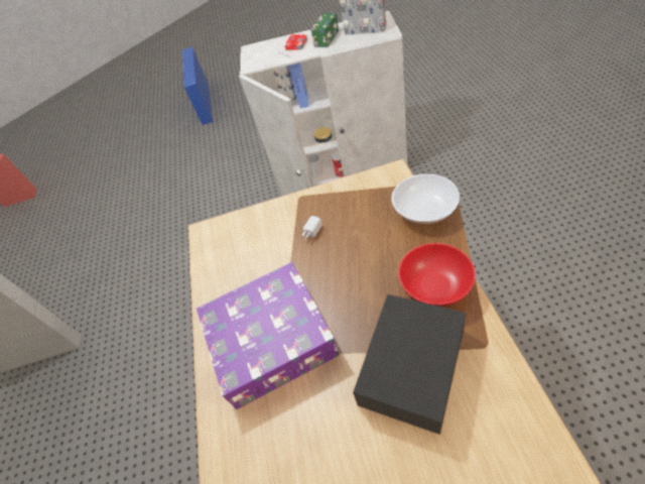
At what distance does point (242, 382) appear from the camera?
0.80m

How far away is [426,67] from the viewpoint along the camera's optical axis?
2657 mm

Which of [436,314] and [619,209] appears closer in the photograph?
[436,314]

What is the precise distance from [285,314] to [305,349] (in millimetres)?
93

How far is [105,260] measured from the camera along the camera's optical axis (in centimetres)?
208.8

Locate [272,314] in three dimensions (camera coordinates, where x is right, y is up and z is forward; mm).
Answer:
(-103, -149, 878)

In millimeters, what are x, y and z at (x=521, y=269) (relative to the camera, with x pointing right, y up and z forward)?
(767, -107, 1633)

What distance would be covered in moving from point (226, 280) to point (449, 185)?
61.1 cm

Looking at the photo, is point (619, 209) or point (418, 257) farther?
point (619, 209)

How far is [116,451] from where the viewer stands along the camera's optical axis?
147.6 centimetres

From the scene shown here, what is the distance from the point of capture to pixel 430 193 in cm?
110.5

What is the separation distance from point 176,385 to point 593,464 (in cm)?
137.4

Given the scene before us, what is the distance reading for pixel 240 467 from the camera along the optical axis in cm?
77.6

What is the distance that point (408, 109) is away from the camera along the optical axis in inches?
95.02

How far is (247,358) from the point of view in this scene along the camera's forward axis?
0.82 metres

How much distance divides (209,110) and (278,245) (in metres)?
1.91

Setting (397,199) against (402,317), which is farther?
(397,199)
